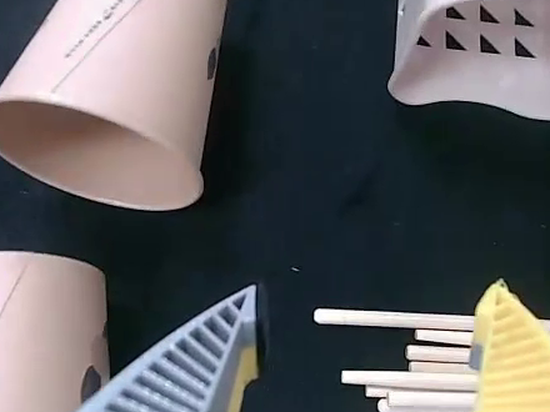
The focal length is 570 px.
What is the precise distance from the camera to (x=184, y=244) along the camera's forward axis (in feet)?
0.722

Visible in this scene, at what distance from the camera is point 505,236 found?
0.225 m

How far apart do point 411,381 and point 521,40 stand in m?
0.153

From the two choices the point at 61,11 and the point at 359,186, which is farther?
the point at 359,186

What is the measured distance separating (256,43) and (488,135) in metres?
0.105

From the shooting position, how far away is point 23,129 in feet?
0.649

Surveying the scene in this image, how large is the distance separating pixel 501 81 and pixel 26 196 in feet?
0.654

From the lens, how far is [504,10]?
24.9 centimetres

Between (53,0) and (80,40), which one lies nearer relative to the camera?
(80,40)

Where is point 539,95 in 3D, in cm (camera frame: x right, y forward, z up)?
(11.2, 24.0, 4.7)

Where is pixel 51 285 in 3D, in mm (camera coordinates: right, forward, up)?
(-65, 169, -23)

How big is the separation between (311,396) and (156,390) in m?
0.124

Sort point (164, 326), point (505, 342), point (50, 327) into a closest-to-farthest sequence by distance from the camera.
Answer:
point (505, 342) < point (50, 327) < point (164, 326)

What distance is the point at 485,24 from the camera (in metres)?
0.247

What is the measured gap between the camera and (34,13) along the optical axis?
0.243 metres

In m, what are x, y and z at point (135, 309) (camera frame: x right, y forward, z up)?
(-0.052, 0.213, -0.038)

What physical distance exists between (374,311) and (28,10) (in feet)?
0.621

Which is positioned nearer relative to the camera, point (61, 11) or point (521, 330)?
point (521, 330)

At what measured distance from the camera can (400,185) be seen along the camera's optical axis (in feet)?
0.750

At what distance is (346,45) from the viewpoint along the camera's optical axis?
0.801ft

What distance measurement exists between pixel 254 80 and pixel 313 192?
0.179 ft

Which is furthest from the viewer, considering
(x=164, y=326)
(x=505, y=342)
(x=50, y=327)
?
(x=164, y=326)

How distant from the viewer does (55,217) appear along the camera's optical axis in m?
0.221
